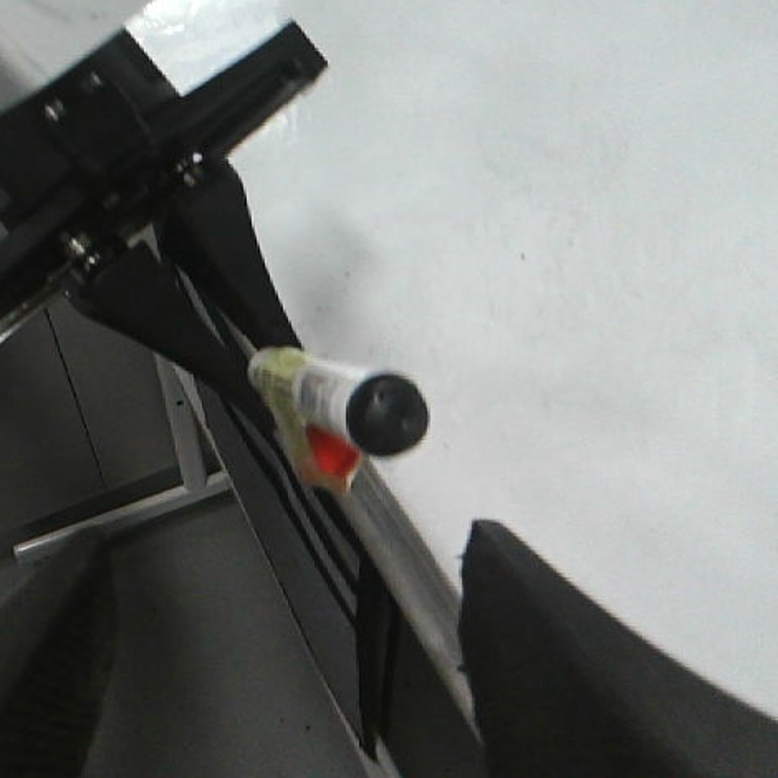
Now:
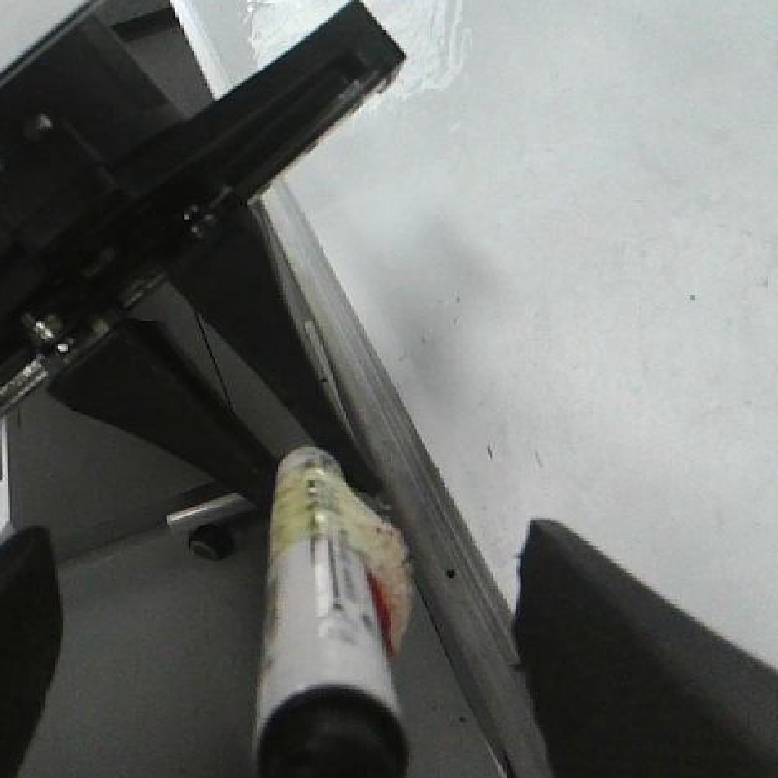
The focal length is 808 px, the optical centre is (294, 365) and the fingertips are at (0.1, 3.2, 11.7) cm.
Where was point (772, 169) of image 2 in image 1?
[573, 162]
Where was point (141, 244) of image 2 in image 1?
[140, 190]
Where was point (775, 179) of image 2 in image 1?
[575, 170]
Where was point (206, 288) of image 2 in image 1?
[197, 222]
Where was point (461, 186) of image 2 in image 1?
[345, 187]
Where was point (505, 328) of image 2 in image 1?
[386, 292]
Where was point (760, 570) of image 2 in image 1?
[575, 438]
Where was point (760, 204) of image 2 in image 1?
[566, 188]
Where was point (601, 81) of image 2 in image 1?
[451, 104]
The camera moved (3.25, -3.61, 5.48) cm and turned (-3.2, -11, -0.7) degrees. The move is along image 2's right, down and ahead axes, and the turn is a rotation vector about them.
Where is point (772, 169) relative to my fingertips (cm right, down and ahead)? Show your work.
Match in image 1: (573, 162)
Lens distortion: small
Without the rotation = (573, 162) rotated by (3.2, 11, 0.7) degrees = (771, 97)
Disparity in y = 97 − 169 = -72 px
Pixels from centre = 97 − 365 = -268 px
Depth = (focal length × move down − pixels from centre × move ahead) ÷ disparity = (808 × (-3.61) − (-268) × 5.48) ÷ (-72) = (-2916.88 − (-1468.64)) ÷ (-72) = -1448.24 ÷ (-72) = 20.1 cm
Right of the camera ≈ 11.7 cm
Down from the camera ≈ -4.8 cm
From the fingertips = (right, down, depth) − fingertips = (11.7, -4.8, 20.1) − (0.1, 3.2, 11.7) = (11.6, -8.0, 8.4) cm
Between the fingers? no
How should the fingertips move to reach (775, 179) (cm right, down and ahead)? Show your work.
Match in image 1: (575, 170)
Lens distortion: small
Without the rotation = (575, 170) rotated by (3.2, 11, 0.7) degrees = (773, 105)
Disparity in y = 105 − 179 = -74 px
Pixels from centre = 105 − 365 = -260 px
Depth = (focal length × move down − pixels from centre × move ahead) ÷ disparity = (808 × (-3.61) − (-260) × 5.48) ÷ (-74) = (-2916.88 − (-1424.8)) ÷ (-74) = -1492.08 ÷ (-74) = 20.2 cm
Right of the camera ≈ 11.8 cm
Down from the camera ≈ -4.6 cm
From the fingertips = (right, down, depth) − fingertips = (11.8, -4.6, 20.2) − (0.1, 3.2, 11.7) = (11.7, -7.8, 8.5) cm
Between the fingers? no
